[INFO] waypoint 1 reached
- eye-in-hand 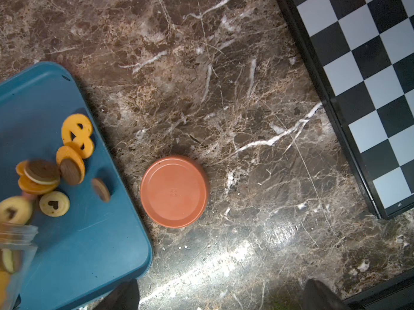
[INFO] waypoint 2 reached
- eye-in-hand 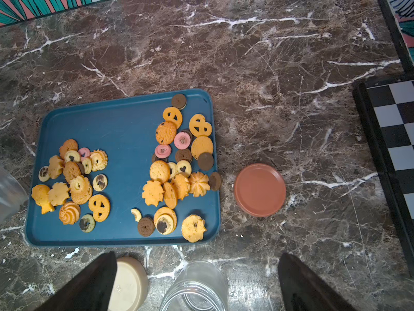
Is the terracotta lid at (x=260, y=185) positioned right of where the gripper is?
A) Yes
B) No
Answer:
A
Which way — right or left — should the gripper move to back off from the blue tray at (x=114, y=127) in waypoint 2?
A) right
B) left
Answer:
A
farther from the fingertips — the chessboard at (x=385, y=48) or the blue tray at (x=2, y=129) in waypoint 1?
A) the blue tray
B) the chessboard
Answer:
A
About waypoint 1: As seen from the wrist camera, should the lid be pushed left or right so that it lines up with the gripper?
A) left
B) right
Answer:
B
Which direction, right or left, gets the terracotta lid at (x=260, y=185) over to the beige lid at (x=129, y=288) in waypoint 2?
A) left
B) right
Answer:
A
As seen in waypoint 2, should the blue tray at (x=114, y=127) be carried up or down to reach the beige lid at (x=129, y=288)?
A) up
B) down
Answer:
B
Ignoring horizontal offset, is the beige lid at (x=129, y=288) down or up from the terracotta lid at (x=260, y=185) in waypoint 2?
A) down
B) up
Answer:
A
